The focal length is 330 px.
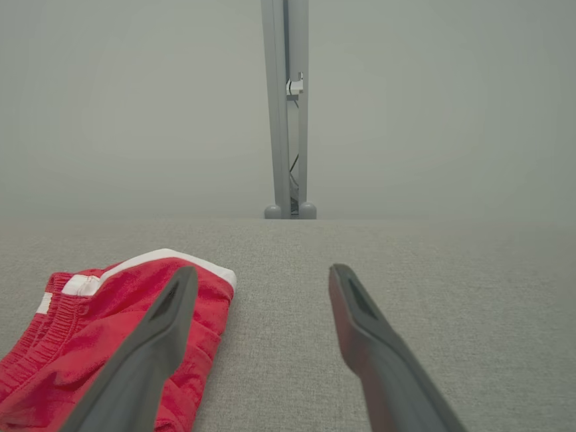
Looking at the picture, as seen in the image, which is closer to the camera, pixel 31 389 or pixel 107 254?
pixel 31 389

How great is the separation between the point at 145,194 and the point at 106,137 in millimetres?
143

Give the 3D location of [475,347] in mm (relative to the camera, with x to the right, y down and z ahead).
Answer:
(137, 96, 251)

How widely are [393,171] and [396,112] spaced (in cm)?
11.7

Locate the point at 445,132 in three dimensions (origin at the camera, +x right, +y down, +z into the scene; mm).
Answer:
(288, -153, 632)

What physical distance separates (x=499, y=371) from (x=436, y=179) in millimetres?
504

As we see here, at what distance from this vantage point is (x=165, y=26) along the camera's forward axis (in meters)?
0.548

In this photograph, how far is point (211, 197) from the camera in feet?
2.348

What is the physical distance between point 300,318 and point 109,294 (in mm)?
148

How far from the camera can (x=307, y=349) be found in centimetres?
24.4

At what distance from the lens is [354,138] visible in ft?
2.133

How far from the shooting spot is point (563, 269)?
33.9cm

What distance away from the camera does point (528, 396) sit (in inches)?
8.58

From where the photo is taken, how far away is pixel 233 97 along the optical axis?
0.608 meters

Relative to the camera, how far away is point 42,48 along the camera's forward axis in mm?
559

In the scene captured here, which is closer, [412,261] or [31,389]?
[31,389]
